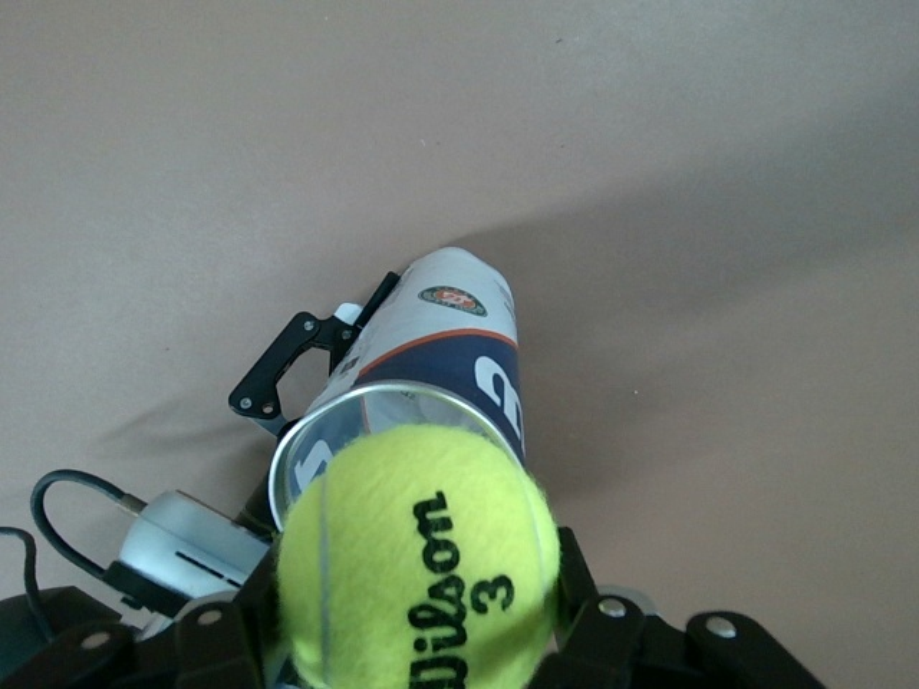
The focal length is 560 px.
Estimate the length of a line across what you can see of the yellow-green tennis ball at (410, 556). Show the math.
Physical span ≈ 6.2 cm
Edges: (279, 556), (559, 556)
Apparent span = 559 - 279 = 280 px
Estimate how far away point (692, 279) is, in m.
0.332
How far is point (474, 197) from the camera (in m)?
0.326
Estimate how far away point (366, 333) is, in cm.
20.6
